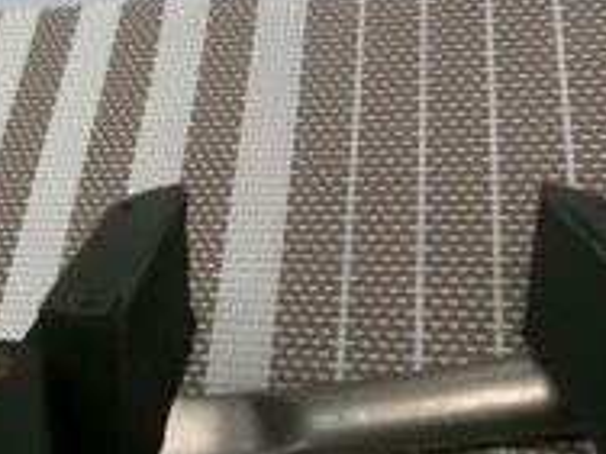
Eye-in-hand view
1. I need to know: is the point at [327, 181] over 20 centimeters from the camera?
No
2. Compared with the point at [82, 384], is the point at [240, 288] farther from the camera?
Yes
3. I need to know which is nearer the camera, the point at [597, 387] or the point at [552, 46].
The point at [597, 387]
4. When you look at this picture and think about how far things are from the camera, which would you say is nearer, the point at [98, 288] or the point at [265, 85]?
The point at [98, 288]
